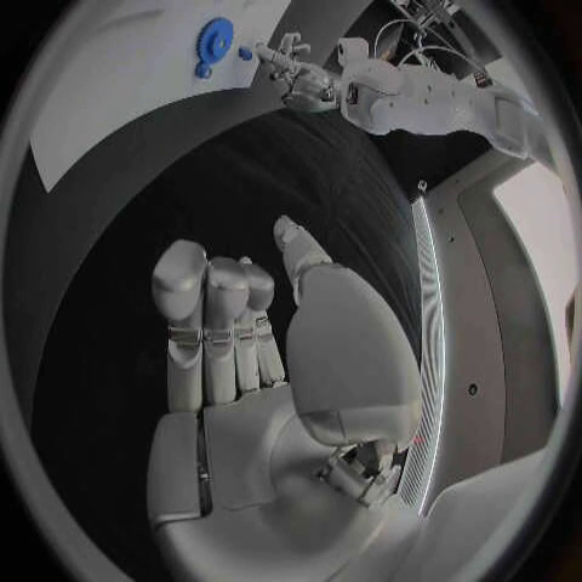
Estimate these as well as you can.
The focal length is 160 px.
Input: When you look at this picture and think about how far things are from the camera, which would you say is nearer, the point at (377, 266) or the point at (411, 184)? Use a full sentence.
Output: In the depth comparison of the point at (377, 266) and the point at (411, 184), the closer one is the point at (377, 266).
Input: When you look at this picture and think about how far things are from the camera, which would you say is nearer, the point at (358, 245) or the point at (380, 245)? Use a full sentence.
Output: In the depth comparison of the point at (358, 245) and the point at (380, 245), the closer one is the point at (358, 245).
Input: When you look at this picture and think about how far things are from the camera, which would you say is nearer, the point at (354, 167) or the point at (355, 222)? Use a full sentence.
Output: In the depth comparison of the point at (354, 167) and the point at (355, 222), the closer one is the point at (355, 222).
